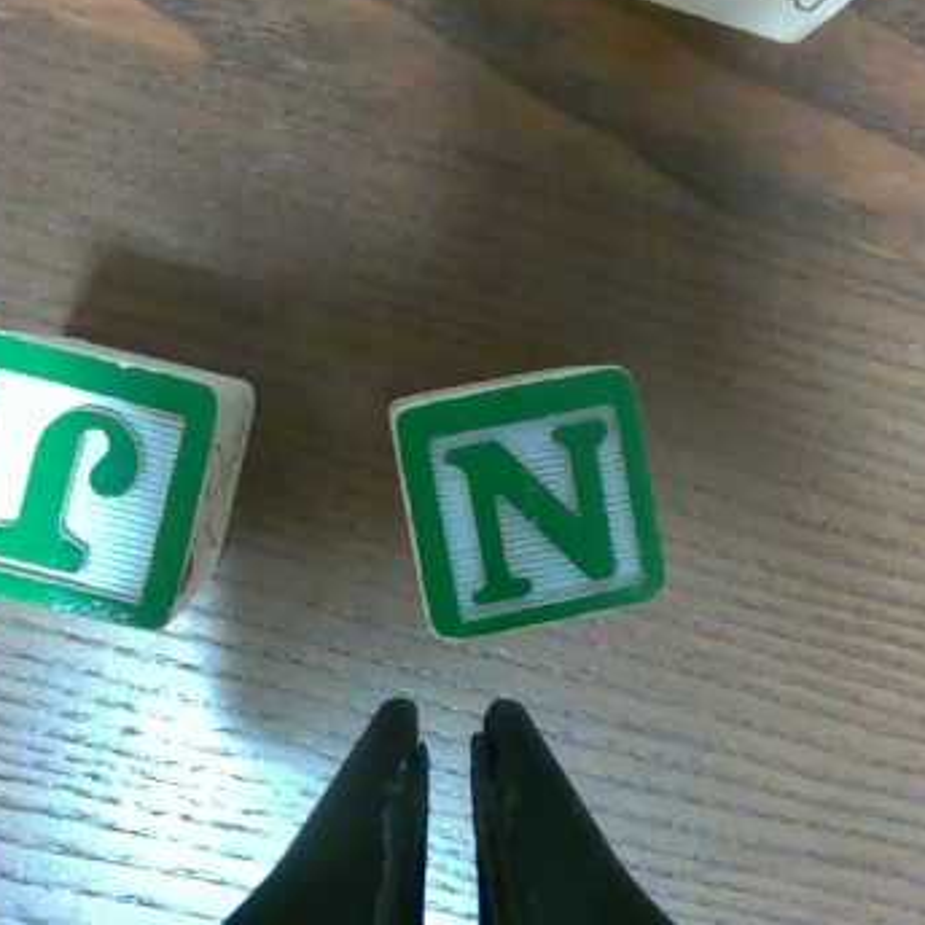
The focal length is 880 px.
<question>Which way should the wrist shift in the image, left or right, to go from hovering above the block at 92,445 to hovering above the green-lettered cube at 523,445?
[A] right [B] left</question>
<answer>[A] right</answer>
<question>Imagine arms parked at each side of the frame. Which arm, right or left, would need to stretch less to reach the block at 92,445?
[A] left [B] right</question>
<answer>[A] left</answer>
